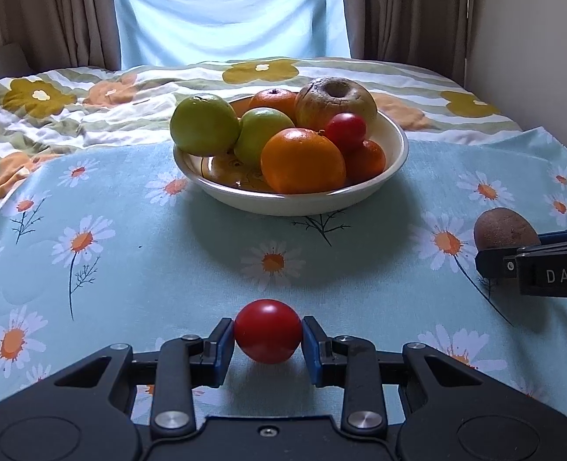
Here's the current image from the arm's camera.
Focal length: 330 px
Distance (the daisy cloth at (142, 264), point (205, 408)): 11.4 centimetres
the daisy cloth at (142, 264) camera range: 21.3 centimetres
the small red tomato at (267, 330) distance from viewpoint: 13.4 centimetres
